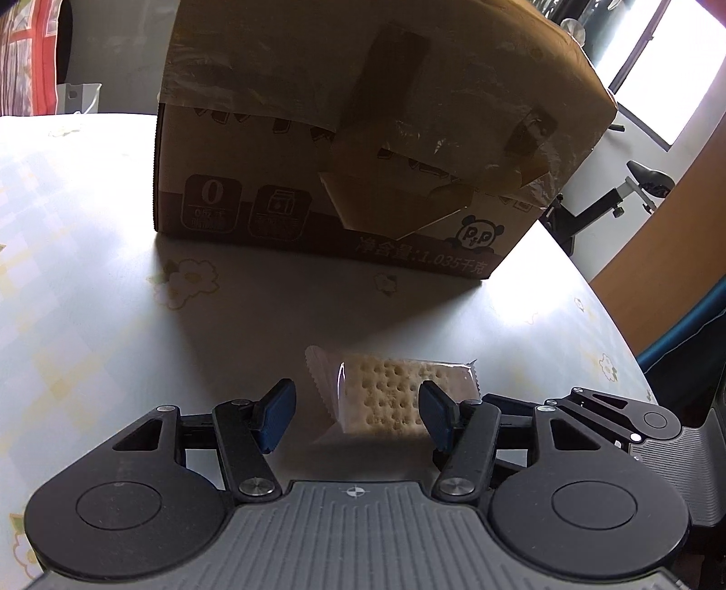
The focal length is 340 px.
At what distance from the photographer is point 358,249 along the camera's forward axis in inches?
8.63

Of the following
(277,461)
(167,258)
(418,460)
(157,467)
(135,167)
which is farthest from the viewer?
(135,167)

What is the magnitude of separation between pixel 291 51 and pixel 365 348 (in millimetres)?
156

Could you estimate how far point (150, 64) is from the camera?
2.724ft

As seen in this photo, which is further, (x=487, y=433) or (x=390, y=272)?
(x=390, y=272)

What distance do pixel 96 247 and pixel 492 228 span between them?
0.262 m

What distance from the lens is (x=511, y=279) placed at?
322mm

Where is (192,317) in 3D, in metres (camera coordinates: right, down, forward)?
(-0.082, 0.003, 0.159)

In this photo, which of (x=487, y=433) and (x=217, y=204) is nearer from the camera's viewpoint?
(x=487, y=433)

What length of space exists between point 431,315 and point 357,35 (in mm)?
178

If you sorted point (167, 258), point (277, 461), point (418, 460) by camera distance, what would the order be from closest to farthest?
point (277, 461) < point (418, 460) < point (167, 258)

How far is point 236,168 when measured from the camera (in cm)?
15.3

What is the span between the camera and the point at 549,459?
63 mm

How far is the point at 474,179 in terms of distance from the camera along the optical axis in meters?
0.178

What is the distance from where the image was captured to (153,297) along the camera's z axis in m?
0.155

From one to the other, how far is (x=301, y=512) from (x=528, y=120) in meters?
0.206

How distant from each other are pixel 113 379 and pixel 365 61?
0.179 m

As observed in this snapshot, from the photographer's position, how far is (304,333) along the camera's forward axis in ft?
0.593

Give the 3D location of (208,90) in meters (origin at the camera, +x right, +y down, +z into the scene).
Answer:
(-0.064, -0.096, 0.117)

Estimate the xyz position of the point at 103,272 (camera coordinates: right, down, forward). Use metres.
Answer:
(-0.139, -0.020, 0.149)

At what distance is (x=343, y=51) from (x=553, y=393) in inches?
10.61

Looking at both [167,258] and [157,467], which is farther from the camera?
[167,258]

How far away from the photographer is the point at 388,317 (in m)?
0.214
